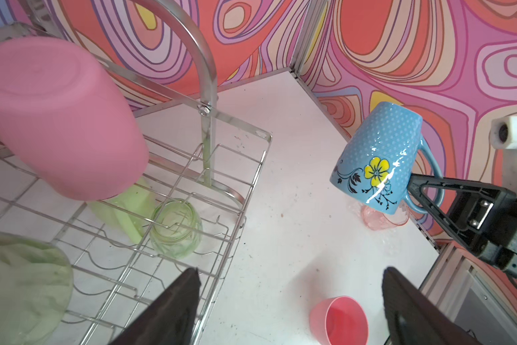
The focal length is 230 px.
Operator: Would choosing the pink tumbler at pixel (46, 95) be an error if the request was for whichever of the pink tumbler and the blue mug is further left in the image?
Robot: no
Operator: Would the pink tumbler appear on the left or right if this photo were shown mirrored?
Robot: right
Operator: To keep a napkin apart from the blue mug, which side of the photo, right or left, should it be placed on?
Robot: left
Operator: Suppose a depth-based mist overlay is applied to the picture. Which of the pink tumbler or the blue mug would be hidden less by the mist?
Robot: the pink tumbler
